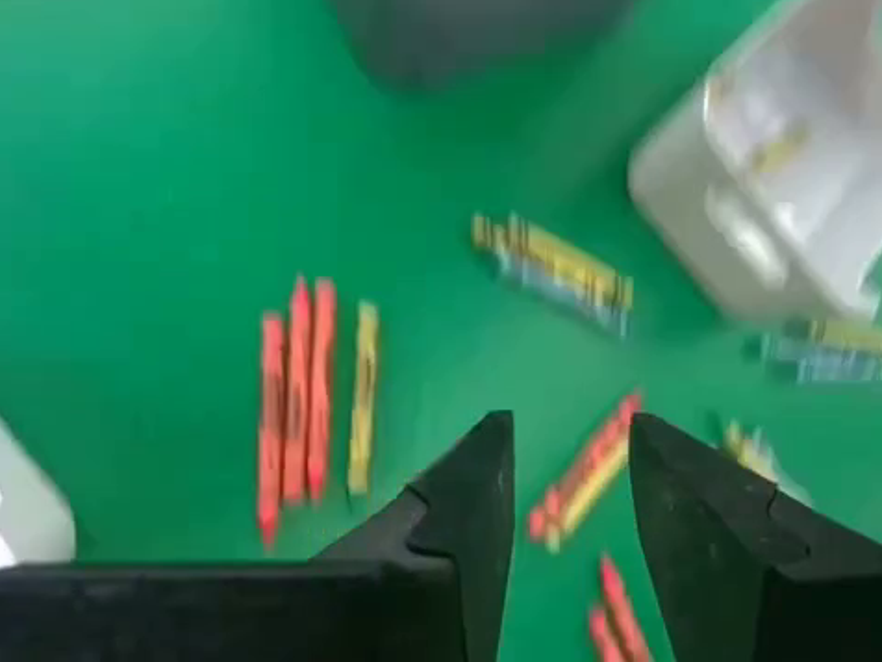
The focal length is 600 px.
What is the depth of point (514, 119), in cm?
31.9
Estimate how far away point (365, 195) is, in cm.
28.4
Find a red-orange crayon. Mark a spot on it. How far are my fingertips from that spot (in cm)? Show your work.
Where the fingertips would meet: pixel (576, 438), depth ≈ 11.0 cm
Red-orange crayon: pixel (275, 327), depth ≈ 25.7 cm
Forward = object depth - fingertip depth = 25.7 - 11.0 = 14.7 cm
Right of the fingertips ≈ -11.5 cm
Down from the fingertips ≈ -2.2 cm
Total distance = sqrt(forward^2 + right^2 + down^2) = sqrt(14.7^2 + (-11.5)^2 + (-2.2)^2) = 18.8 cm
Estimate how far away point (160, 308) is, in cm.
24.6
